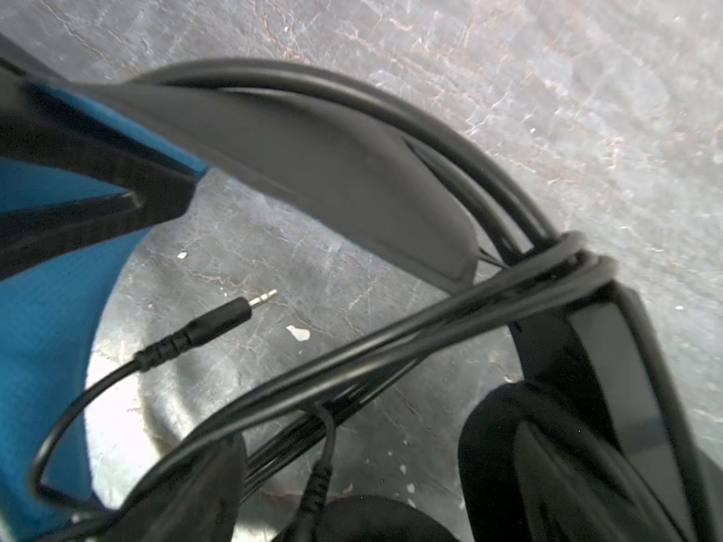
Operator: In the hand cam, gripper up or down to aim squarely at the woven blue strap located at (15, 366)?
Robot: Up, in its own frame.
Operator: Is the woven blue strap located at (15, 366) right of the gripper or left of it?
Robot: Left, judging by the image.
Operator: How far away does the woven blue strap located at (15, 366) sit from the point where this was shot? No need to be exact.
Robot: 4 in from the camera.
